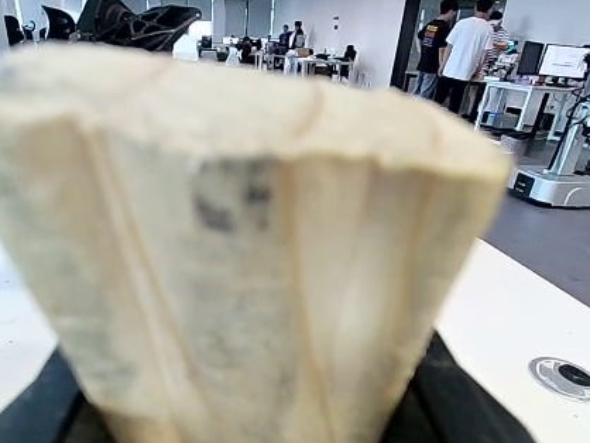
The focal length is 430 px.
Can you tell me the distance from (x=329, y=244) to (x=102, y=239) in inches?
1.12

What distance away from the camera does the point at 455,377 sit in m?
0.063

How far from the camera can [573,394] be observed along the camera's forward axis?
35.8 centimetres

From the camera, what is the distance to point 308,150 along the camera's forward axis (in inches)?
1.85

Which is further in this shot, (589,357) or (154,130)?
(589,357)

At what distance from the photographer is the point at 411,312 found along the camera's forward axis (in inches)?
2.24

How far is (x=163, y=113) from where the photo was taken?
48 millimetres

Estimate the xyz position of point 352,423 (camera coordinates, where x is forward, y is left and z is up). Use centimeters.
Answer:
(6.2, -0.9, -3.0)

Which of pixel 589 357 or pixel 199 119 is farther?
pixel 589 357

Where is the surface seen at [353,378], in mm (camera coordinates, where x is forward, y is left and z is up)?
(59, -8, -22)

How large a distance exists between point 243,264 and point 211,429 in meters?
0.026

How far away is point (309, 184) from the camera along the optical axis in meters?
0.048

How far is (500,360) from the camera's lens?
0.390 meters

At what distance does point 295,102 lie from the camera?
0.177 ft

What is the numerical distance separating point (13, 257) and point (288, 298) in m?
0.035

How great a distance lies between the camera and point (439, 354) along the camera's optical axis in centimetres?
6.5

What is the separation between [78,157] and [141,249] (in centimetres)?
1.3

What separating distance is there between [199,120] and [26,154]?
0.77 inches

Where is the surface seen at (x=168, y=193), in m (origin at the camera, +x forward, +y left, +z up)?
(0.048, 0.015, 0.003)

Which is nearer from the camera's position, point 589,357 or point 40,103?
point 40,103

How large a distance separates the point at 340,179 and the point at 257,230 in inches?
0.44
